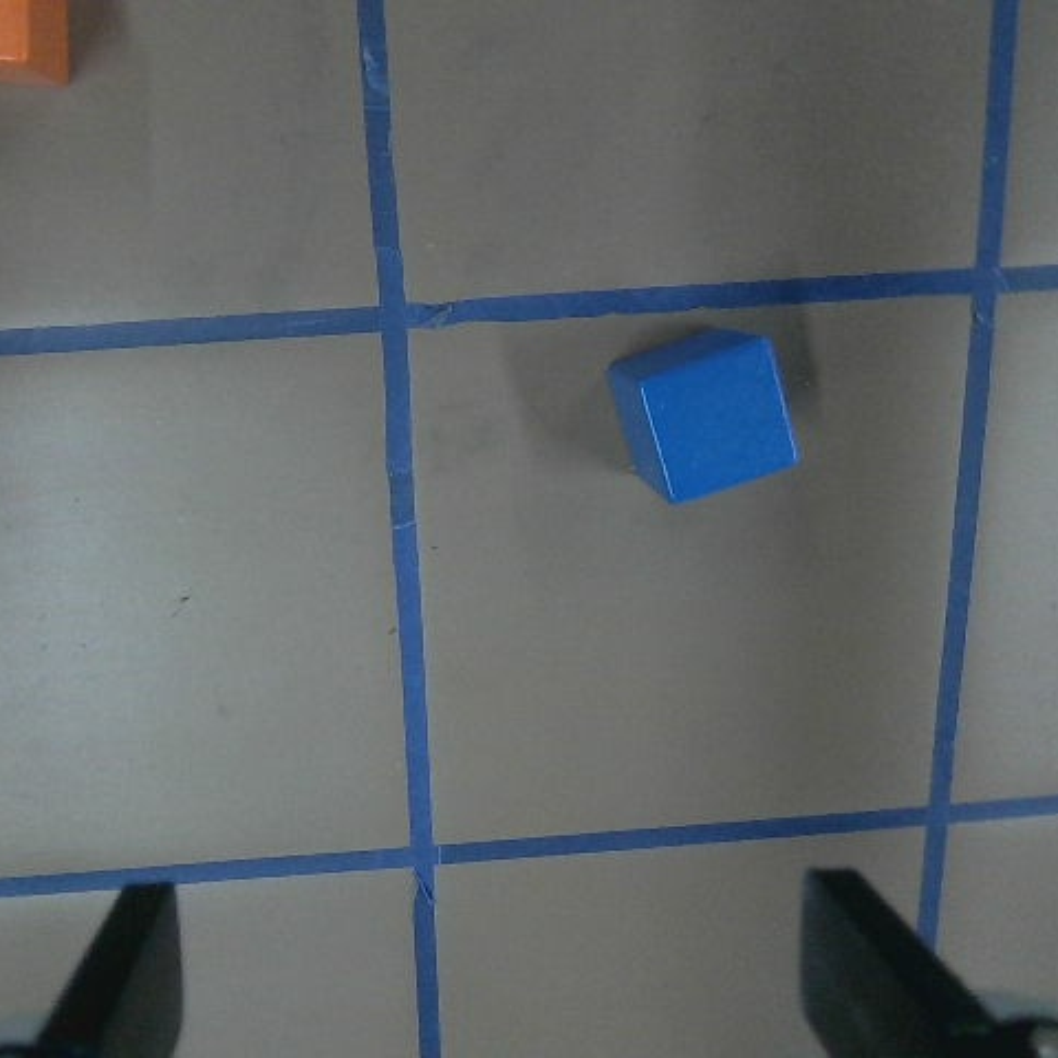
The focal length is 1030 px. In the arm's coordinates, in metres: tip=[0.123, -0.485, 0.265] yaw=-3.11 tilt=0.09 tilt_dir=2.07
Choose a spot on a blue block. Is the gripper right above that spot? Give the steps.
Blue block: pixel (704, 417)
Where the gripper would land: (410, 544)
Error right in the image ≈ 0.103 m
Error up in the image ≈ 0.054 m
Image right, in the arm's axes = (cos(yaw), sin(yaw)) = (cos(-3.11), sin(-3.11)) = (-1.000, -0.032)
Image up, in the arm's axes = (-sin(yaw), cos(yaw)) = (0.032, -1.000)
Move = error right × image right + error up × image up = 0.103 × (-1.000, -0.032) + 0.054 × (0.032, -1.000) = (-0.101, -0.057) m
New position = tip + move = (0.123, -0.485) + (-0.101, -0.057) = (0.022, -0.542) m
Distance to move = √((-0.101)² + (-0.057)²) = 0.116 m
Lined up (within 0.02 m)? 0.116 ≥ 0.02, so no
